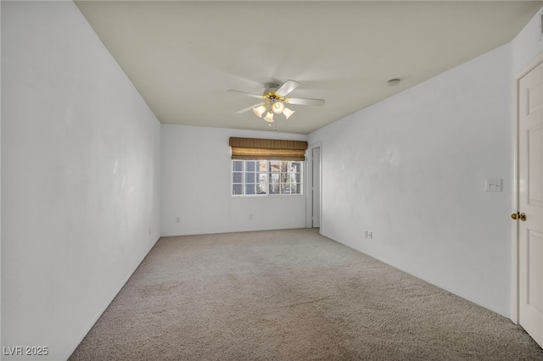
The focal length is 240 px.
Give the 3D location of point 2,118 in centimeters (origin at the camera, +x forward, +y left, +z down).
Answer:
(112, 125, -29)

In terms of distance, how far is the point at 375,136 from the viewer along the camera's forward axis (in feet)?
12.6

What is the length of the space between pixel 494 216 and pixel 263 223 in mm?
4355

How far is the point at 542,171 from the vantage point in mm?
1835

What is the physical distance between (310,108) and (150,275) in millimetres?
3415

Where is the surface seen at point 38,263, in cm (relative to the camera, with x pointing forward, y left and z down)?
(133, 128, 45)

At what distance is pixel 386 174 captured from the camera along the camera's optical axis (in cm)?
361

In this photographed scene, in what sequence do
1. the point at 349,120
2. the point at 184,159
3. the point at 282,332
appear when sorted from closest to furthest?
the point at 282,332 → the point at 349,120 → the point at 184,159

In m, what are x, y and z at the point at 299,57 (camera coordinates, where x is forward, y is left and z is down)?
(2.37, -0.27, -1.21)

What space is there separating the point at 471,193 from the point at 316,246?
2594 millimetres

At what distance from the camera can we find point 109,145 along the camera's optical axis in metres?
2.30

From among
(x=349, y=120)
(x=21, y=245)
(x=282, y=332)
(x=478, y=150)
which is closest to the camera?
(x=21, y=245)

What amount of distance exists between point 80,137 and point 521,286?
3.72m

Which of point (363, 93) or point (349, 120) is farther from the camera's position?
point (349, 120)

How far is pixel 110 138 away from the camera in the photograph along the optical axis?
235 cm

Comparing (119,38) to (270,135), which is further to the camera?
(270,135)

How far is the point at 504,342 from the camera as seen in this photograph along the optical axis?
183 cm

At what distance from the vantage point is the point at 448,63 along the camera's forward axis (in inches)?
100.0

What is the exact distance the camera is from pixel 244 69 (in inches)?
103

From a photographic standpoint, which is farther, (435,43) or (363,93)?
(363,93)

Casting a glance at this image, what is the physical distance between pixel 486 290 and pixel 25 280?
3.55 m

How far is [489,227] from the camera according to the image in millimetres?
2312

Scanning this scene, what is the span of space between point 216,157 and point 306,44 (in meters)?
3.82
